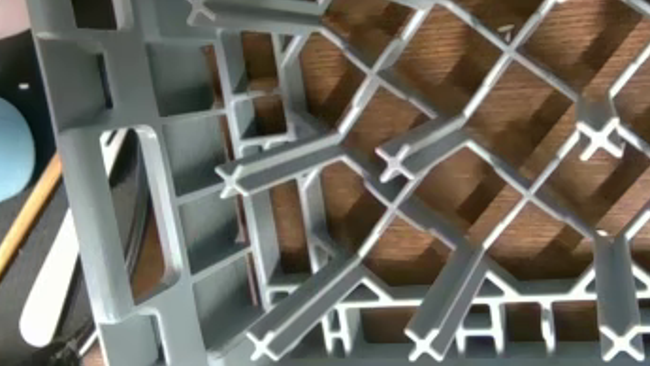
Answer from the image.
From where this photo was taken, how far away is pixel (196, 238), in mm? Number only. 259
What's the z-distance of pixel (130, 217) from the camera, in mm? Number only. 319
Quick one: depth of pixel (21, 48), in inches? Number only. 13.2
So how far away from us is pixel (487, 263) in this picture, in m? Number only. 0.241
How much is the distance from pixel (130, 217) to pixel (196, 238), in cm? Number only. 7.5
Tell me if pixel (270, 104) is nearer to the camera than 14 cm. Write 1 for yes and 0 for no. 0
